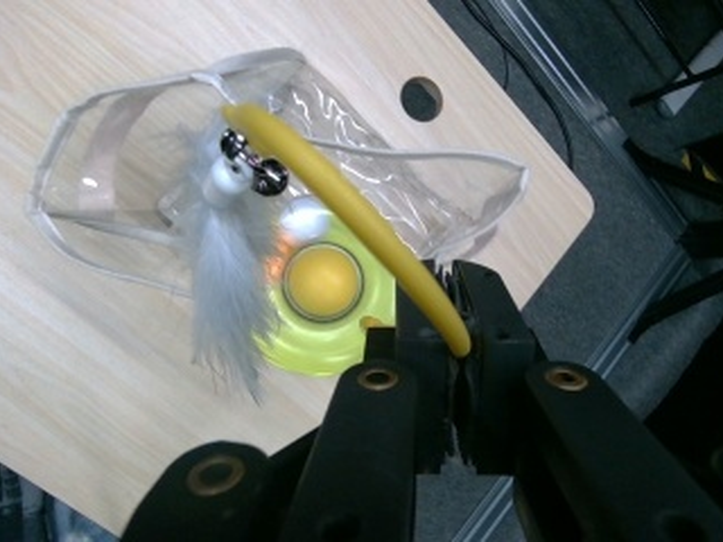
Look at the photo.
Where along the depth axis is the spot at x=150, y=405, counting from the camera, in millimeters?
about 469 millimeters
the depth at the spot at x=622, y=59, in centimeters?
about 138.8 centimeters
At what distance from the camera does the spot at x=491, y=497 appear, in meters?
about 1.305 meters
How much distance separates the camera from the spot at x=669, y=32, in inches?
about 55.4 inches
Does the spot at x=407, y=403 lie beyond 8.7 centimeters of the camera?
no
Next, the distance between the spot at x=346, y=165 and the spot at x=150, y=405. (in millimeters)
about 298 millimeters
